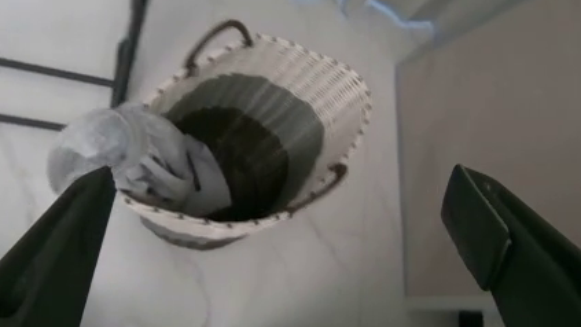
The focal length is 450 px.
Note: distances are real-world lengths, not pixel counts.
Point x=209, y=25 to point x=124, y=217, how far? 0.61 meters.
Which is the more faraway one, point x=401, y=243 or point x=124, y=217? Point x=401, y=243.
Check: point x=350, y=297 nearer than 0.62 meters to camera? No.
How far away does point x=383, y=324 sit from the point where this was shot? 1.30 meters.
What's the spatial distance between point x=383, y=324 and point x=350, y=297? 0.13 meters.
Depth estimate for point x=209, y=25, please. 1.30 meters.
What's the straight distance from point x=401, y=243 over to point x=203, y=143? 0.68 meters.
